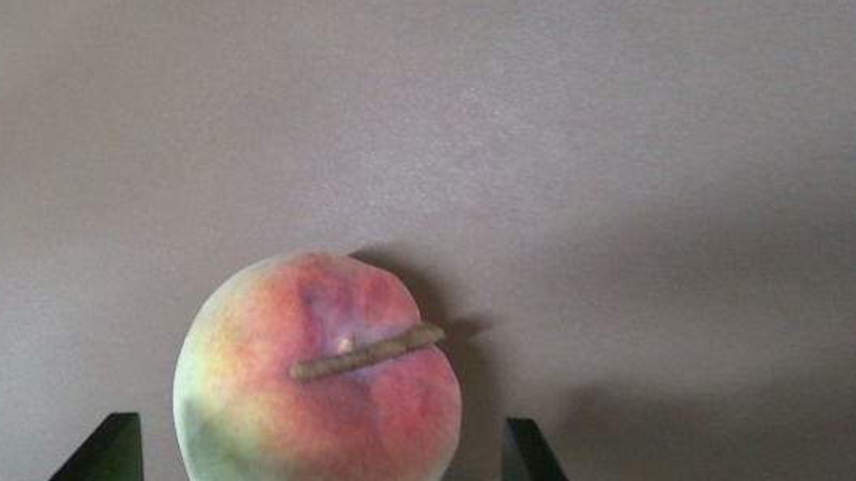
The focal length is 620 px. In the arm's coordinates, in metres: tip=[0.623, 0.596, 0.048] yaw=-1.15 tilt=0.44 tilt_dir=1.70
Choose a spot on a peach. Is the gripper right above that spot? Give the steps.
Peach: pixel (311, 468)
Where the gripper would land: (327, 431)
Offset right in the picture ≈ 0.005 m, after correcting for the viewing angle (in raw pixels, the point is left of the landing spot)
Offset up in the picture ≈ -0.002 m
Picture right, in the arm's axes = (cos(yaw), sin(yaw)) = (cos(-1.15), sin(-1.15)) = (0.408, -0.913)
Picture up, in the arm's axes = (-sin(yaw), cos(yaw)) = (0.913, 0.408)
Move = offset right * picture right + offset up * picture up = 0.005 * (0.408, -0.913) + (-0.002) * (0.913, 0.408) = (0.000, -0.005) m
New position = tip + move = (0.623, 0.596) + (0.000, -0.005) = (0.623, 0.591) m
Distance to move = sqrt(0.000^2 + (-0.005)^2) = 0.005 m
Lined up (within 0.02 m)? 0.005 < 0.02, so yes
